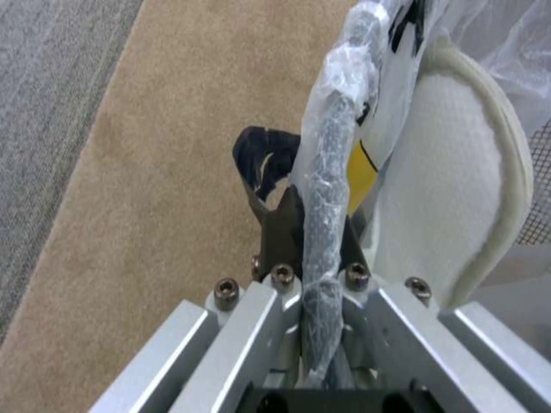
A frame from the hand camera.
**distance camera the spot at pixel (252, 240)
1: 421 millimeters
2: 241 millimeters**
1

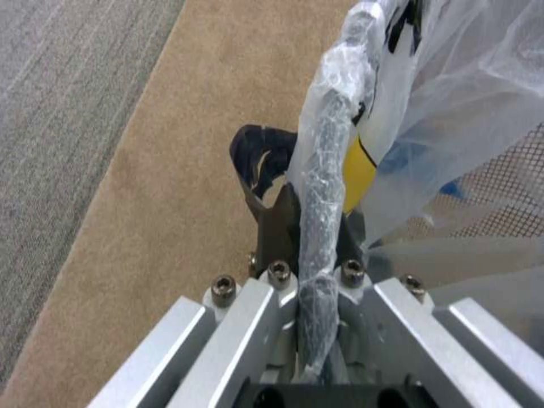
**distance camera the spot at pixel (289, 263)
1: 107 millimeters
2: 213 millimeters**
1

